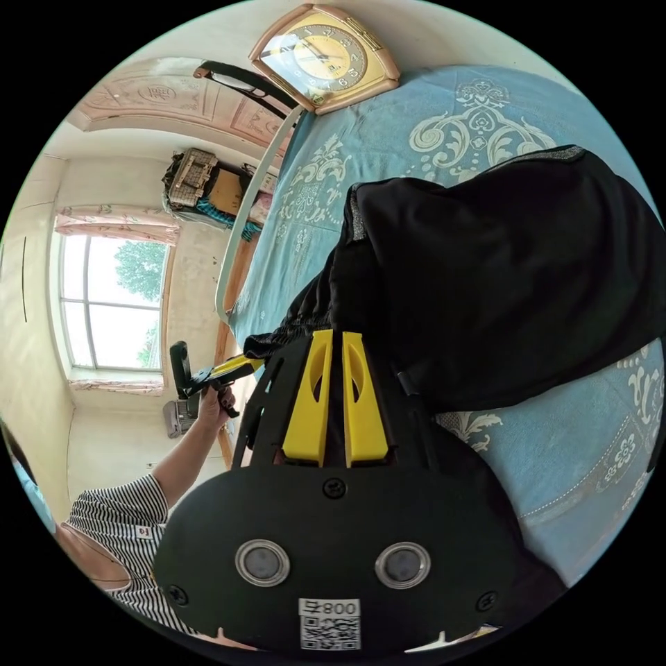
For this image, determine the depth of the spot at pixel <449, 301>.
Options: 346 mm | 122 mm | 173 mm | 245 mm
173 mm
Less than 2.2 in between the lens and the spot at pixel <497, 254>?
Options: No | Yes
No
